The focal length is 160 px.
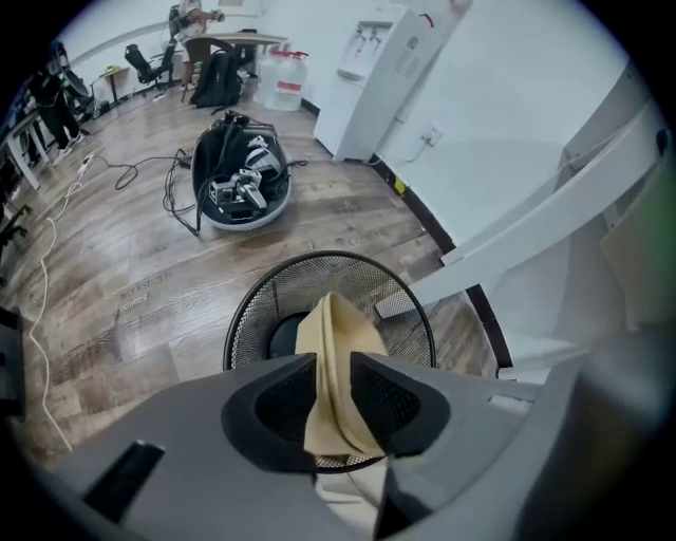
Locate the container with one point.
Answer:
(277,301)

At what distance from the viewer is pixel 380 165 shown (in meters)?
0.862

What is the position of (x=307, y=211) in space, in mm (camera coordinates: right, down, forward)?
(-108, -222, 569)

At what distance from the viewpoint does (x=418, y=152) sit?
0.668 m

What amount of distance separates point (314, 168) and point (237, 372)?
2.842 ft

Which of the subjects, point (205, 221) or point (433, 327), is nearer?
point (205, 221)

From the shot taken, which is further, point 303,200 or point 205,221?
point 303,200

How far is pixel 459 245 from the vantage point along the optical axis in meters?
0.680

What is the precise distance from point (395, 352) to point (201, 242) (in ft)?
2.203

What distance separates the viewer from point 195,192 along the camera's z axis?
1.094 ft

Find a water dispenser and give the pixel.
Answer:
[370,63]

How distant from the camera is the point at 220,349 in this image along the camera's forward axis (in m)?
0.300

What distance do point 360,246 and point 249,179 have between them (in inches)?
16.85

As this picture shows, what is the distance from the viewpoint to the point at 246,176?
388 millimetres

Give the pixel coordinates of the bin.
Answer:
(248, 316)

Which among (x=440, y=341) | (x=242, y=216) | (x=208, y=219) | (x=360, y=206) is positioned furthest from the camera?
(x=360, y=206)

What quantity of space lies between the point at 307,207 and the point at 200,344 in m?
0.549

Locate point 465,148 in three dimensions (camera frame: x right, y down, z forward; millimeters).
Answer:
(573, -550, 492)

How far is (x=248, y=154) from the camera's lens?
0.428 m

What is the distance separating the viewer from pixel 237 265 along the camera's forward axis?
1.298 ft
